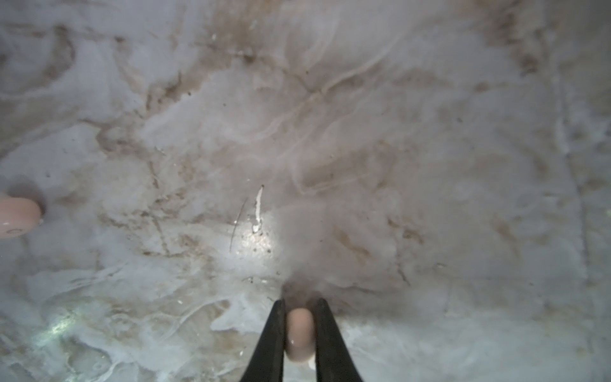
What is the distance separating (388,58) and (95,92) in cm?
10.7

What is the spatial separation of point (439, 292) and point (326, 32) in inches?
3.90

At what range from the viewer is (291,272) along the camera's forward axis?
93 mm

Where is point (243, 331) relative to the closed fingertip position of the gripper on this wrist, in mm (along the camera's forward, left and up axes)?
(13, 28, -16)

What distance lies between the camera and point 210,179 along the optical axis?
86 mm

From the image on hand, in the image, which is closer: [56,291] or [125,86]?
[125,86]

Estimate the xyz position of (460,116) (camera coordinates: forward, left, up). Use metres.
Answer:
(0.068, -0.050, 0.022)

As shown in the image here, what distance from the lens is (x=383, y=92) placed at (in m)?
0.069

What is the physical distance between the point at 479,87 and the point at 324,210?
0.061 m

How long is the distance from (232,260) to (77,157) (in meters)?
0.078

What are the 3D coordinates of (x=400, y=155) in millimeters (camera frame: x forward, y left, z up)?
(73, -34, 11)

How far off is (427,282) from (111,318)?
0.161m

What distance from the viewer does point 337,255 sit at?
0.287 feet

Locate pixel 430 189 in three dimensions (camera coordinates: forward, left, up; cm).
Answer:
(7.5, -4.6, 0.0)

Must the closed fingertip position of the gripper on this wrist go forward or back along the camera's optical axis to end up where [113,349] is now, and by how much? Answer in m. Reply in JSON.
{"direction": "forward", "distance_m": 0.031}

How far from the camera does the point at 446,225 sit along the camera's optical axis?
78 millimetres

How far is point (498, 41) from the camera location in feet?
0.201

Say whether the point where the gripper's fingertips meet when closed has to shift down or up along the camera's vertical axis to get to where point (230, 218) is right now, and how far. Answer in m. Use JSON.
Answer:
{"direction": "up", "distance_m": 0.039}

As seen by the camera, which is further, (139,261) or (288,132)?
(139,261)

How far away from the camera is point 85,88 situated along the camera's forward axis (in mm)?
82

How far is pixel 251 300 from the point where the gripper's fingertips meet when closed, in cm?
2.3

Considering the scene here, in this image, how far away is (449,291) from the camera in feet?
0.280

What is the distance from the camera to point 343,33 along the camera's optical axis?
6.6cm

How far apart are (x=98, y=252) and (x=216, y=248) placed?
0.207 ft
